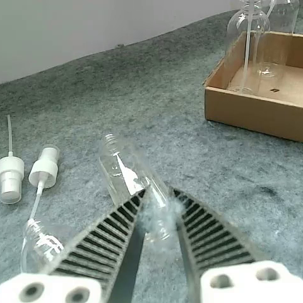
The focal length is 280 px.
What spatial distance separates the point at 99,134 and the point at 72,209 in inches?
3.81

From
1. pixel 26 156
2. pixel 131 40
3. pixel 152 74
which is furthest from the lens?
pixel 131 40

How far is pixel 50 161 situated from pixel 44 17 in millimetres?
237

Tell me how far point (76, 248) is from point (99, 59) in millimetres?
391

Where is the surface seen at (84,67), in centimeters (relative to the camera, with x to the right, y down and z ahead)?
(-9.8, -12.4, 42.6)

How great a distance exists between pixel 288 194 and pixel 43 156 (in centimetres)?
22.1

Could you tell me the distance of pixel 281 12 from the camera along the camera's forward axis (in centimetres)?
30.7

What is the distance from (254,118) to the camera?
279 millimetres

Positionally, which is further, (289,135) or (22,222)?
(289,135)

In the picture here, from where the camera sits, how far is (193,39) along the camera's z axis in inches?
18.07

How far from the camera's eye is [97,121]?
333 millimetres

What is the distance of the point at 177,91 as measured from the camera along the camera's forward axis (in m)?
0.36

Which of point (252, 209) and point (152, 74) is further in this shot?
point (152, 74)

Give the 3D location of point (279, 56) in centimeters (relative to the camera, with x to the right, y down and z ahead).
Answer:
(16.5, -12.2, 36.2)

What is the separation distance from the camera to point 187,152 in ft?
0.92

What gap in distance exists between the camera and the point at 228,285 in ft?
0.25

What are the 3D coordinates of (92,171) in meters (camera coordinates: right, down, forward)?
(-0.057, 0.020, 0.276)

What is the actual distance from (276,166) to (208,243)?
0.19 metres

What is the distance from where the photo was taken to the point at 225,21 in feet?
1.63

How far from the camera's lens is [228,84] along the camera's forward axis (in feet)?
1.11

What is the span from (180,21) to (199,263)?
481mm

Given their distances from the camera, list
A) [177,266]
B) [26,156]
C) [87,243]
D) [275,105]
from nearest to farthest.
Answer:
[87,243] < [177,266] < [275,105] < [26,156]

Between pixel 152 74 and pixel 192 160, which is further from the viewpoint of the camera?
pixel 152 74
